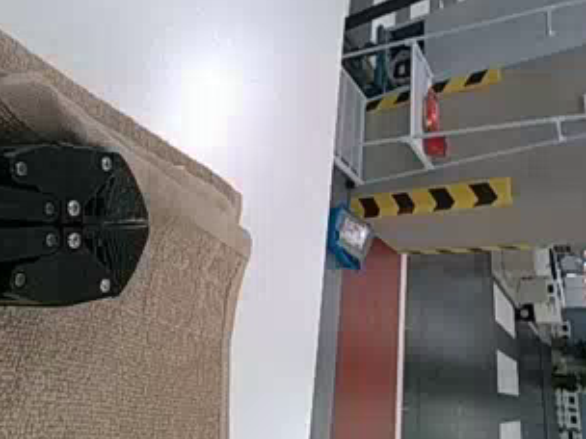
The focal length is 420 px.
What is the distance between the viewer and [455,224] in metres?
2.229

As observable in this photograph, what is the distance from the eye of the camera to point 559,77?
1886 millimetres

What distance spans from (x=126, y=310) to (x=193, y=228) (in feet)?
0.209

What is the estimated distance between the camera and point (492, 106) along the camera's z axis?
201.8cm

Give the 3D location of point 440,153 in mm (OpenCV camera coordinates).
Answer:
(681, -308, 1943)

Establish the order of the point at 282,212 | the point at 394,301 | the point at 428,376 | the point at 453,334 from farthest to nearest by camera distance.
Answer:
1. the point at 453,334
2. the point at 428,376
3. the point at 394,301
4. the point at 282,212

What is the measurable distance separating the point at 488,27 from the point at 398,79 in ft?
1.717

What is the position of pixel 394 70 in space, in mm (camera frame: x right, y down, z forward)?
(586, -868, 2435)

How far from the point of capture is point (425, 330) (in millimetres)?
3334

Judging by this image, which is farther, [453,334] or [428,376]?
[453,334]

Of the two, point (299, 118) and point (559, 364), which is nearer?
point (299, 118)

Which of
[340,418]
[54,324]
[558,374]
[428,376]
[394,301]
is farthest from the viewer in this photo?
[558,374]

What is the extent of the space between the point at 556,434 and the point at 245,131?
43.585ft

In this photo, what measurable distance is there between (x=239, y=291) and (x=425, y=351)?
3331 mm

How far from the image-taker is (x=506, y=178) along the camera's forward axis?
186.4 centimetres

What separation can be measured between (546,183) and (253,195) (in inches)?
71.40

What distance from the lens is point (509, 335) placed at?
260.20 inches

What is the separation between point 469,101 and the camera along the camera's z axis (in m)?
2.099

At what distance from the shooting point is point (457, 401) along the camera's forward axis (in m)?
3.909

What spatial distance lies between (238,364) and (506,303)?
7.243m

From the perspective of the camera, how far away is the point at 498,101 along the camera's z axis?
201.2 cm

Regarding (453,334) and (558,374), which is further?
(558,374)

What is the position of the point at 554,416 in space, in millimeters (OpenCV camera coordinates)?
(6494, 4920, 10379)
